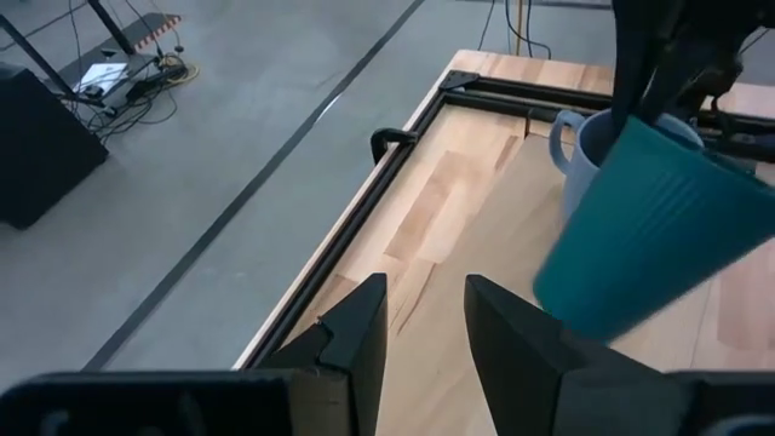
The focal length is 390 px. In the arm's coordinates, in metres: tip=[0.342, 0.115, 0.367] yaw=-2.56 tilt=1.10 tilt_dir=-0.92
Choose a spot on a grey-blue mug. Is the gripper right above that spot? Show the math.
Grey-blue mug: pixel (579, 153)
Where the gripper would land: below the picture
Gap right in the picture ~ 0.118 m
Gap up in the picture ~ 0.180 m
Picture right, in the arm's axes = (cos(yaw), sin(yaw)) = (cos(-2.56), sin(-2.56)) = (-0.836, -0.549)
Picture up, in the arm's axes = (-sin(yaw), cos(yaw)) = (0.549, -0.836)
Move = gap right * picture right + gap up * picture up = 0.118 * (-0.836, -0.549) + 0.180 * (0.549, -0.836) = (0.000, -0.215) m
Goal = tip + move = (0.342, 0.115) + (0.000, -0.215) = (0.342, -0.100) m
Distance to move = sqrt(0.000**2 + (-0.215)**2) = 0.215 m
Lined up (within 0.02 m)? 0.215 >= 0.02, so no
